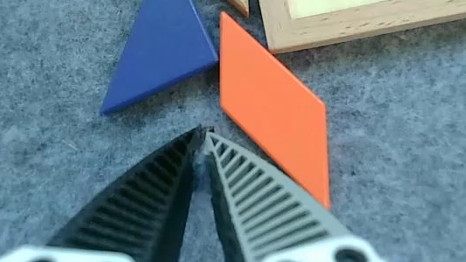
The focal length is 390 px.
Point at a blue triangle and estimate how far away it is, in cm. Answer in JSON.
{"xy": [169, 46], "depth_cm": 13.9}
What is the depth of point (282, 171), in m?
0.13
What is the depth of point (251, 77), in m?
0.13
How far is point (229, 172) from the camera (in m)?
0.11
